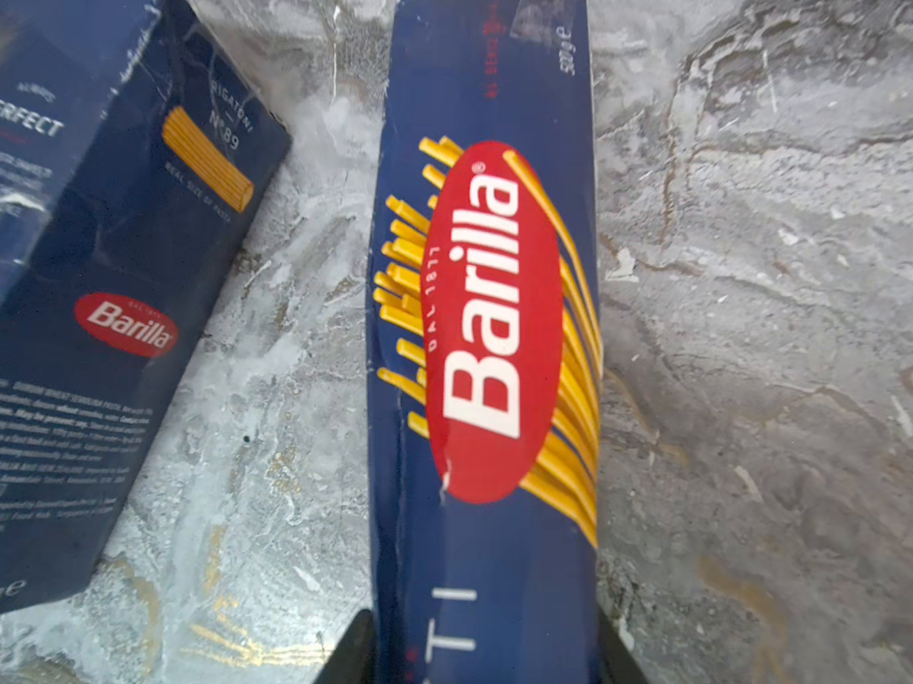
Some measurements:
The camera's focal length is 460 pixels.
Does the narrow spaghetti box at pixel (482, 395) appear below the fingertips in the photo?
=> No.
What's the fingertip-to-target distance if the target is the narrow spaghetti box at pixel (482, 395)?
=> 4.7cm.
